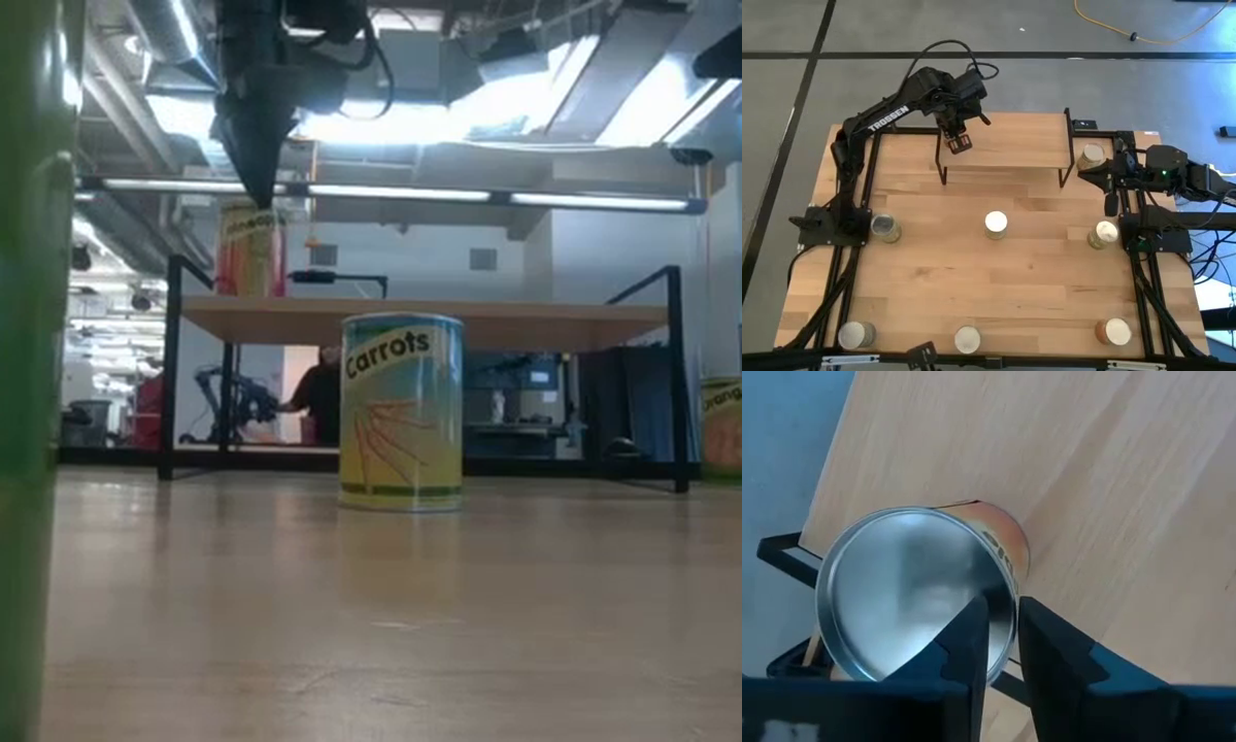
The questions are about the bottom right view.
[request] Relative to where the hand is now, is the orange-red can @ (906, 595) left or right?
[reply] Left!
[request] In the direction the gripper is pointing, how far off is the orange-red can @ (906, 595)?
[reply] 1.3 cm or so.
